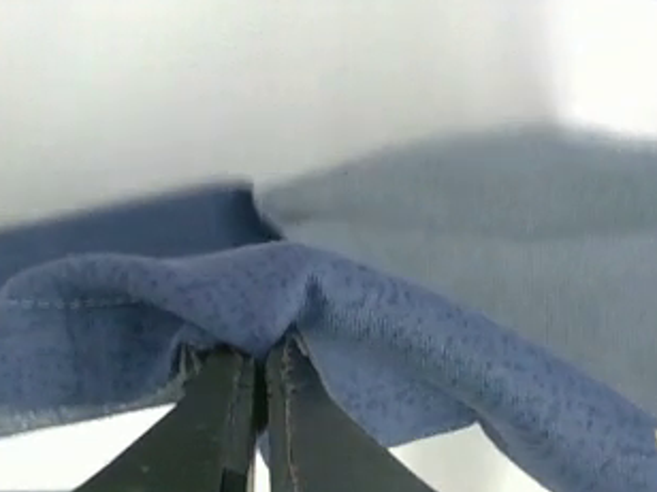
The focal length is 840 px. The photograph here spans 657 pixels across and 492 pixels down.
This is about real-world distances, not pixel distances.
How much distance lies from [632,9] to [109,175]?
1.544ft

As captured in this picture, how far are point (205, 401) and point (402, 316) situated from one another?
0.061 m

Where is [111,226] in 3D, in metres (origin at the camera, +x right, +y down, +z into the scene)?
(-0.114, -0.010, 0.430)

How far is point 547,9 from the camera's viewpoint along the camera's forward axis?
643 mm

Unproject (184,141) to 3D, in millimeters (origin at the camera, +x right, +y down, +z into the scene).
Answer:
(-83, -60, 473)

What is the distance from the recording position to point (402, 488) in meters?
0.082

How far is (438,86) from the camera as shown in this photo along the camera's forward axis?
1.902 ft

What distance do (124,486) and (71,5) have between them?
0.412m

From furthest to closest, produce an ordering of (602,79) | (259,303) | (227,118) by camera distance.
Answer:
(602,79) > (227,118) > (259,303)

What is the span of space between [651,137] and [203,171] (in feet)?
1.336

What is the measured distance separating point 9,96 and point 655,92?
52.5cm

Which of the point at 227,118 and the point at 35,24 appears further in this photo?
the point at 227,118

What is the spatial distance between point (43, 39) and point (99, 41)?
31mm

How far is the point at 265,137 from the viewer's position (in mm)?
503

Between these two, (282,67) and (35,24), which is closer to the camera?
(35,24)

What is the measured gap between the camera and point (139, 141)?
0.458 meters

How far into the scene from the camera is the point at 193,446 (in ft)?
0.300

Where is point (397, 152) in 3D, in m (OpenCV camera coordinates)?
(0.043, -0.060, 0.539)

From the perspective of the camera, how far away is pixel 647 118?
0.703 m

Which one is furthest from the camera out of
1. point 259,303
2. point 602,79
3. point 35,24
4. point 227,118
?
point 602,79

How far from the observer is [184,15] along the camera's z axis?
478 mm

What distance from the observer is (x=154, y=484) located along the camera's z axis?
0.081 m
